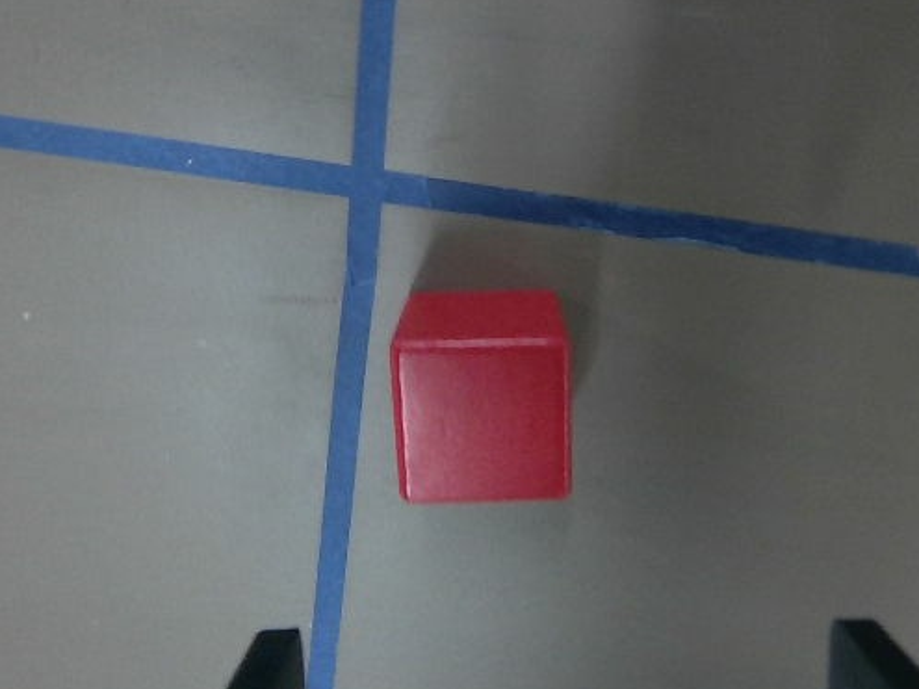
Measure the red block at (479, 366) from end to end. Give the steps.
Physical size: about 6.5 cm
Edge pixels: (478, 293), (482, 501)
Size in the image = sqrt((482 - 478)^2 + (501 - 293)^2) = 208 px
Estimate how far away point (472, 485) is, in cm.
24.3
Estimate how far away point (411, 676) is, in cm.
32.6
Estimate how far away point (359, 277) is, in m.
0.277
